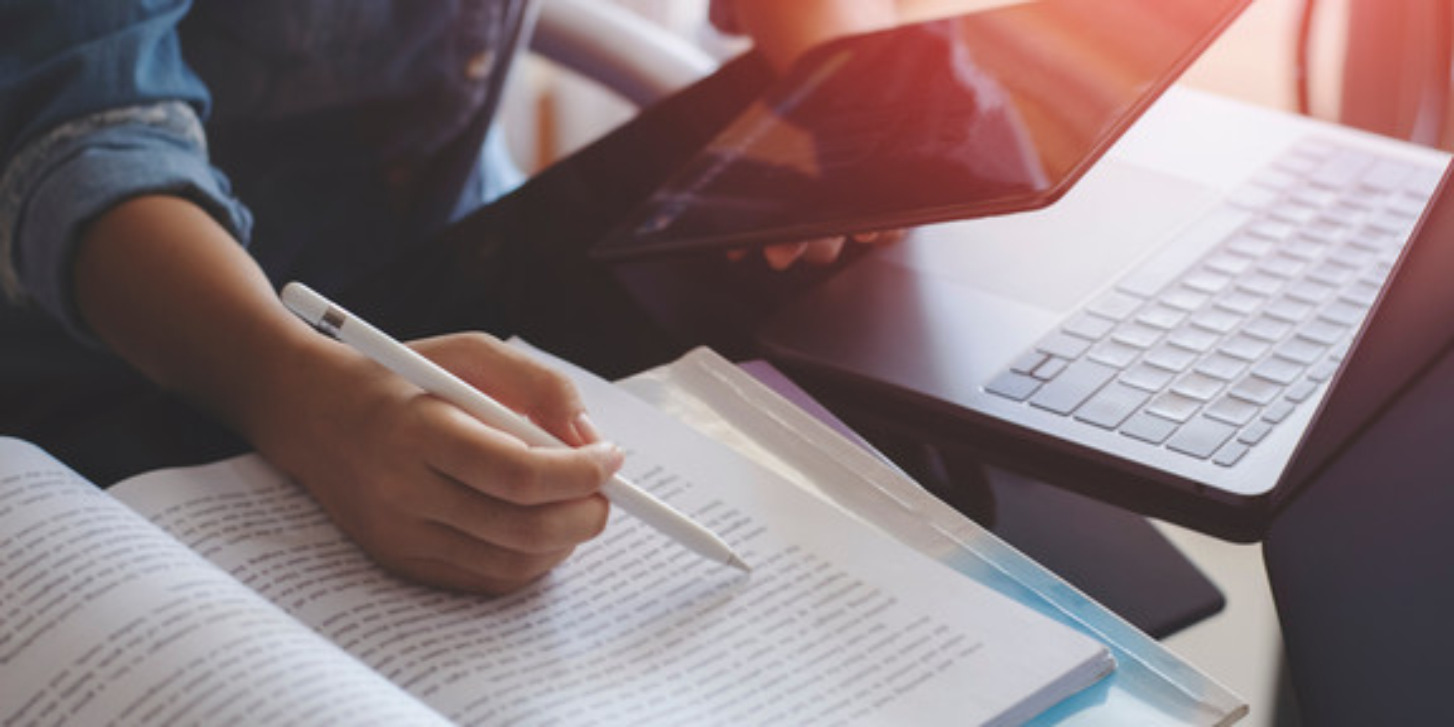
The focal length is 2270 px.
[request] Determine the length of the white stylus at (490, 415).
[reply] 16.7cm
